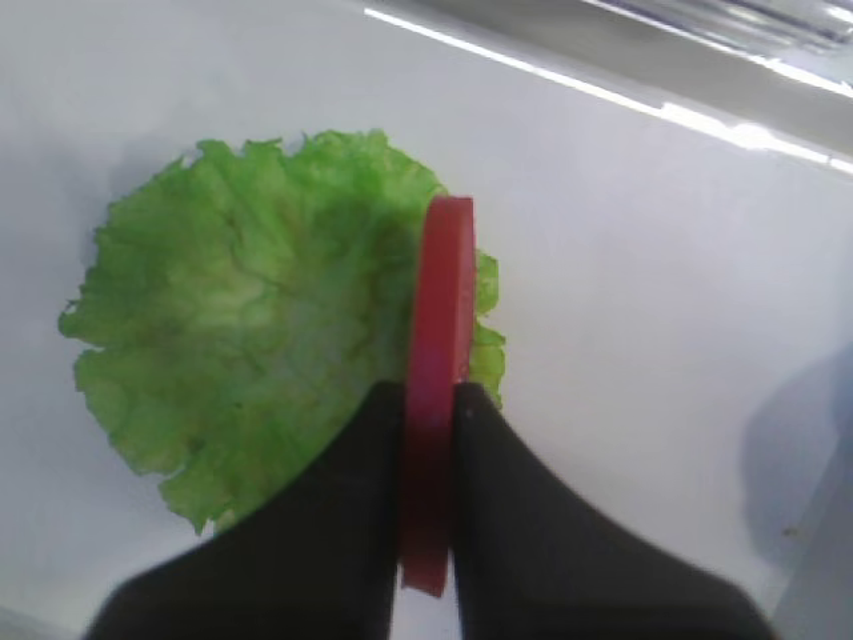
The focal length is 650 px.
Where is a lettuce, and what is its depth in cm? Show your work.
Position in the image: (241, 312)
Edge pixels: (105, 429), (406, 156)
Size in the image = √((406 − 105)² + (429 − 156)²) = 406 px
Actual size ≈ 12.0 cm
Distance = focal length × actual size ÷ size in the image = 650 × 12.0 ÷ 406 = 19.2 cm
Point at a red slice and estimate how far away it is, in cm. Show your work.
Position in the image: (443, 334)
Edge pixels: (417, 588), (455, 197)
Size in the image = √((455 − 417)² + (588 − 197)²) = 393 px
Actual size ≈ 6.9 cm
Distance = focal length × actual size ÷ size in the image = 650 × 6.9 ÷ 393 = 11.4 cm
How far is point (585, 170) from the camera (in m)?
0.191
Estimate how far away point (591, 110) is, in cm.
18.8
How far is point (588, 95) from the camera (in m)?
0.188
